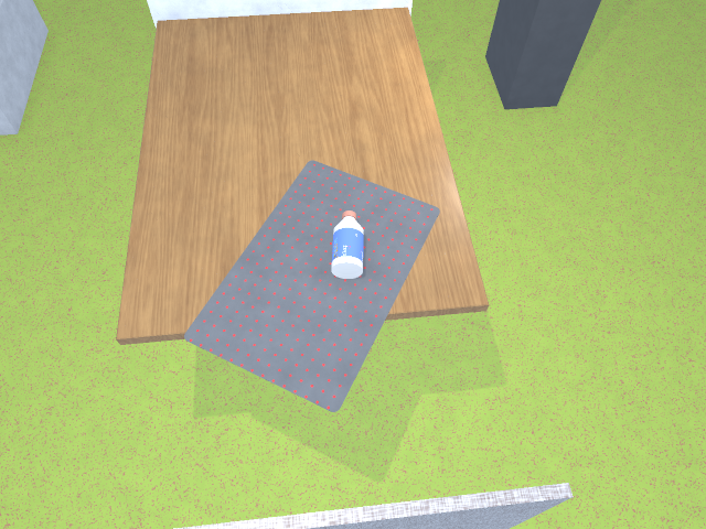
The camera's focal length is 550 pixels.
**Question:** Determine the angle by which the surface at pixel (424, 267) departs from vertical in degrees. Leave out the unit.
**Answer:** 90

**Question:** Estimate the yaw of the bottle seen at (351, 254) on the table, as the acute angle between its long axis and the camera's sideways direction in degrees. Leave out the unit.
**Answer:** 88

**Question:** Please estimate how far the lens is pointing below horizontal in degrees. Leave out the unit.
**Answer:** 58

